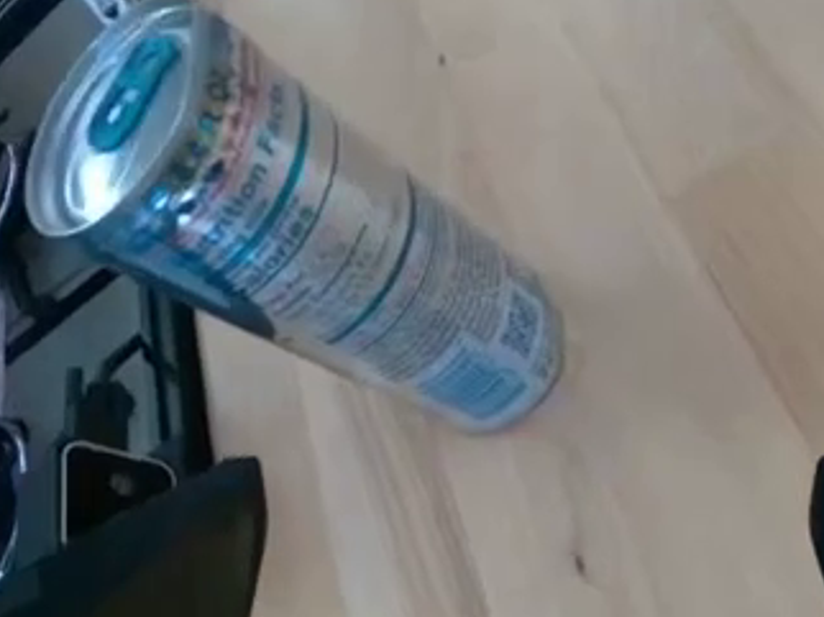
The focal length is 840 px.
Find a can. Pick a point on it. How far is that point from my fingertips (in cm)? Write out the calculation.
Where the fingertips would meet: at (545, 502), depth ≈ 10.9 cm
Can: at (290, 208), depth ≈ 16.1 cm
Ahead = object depth - fingertip depth = 16.1 - 10.9 = 5.2 cm
Right of the fingertips ≈ -4.4 cm
Down from the fingertips ≈ -4.8 cm
Straight-line distance = √(ahead² + right² + down²) = √(5.2² + (-4.4)² + (-4.8)²) = 8.3 cm
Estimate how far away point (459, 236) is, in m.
0.206
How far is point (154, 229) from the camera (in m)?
0.149
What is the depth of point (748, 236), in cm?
22.6
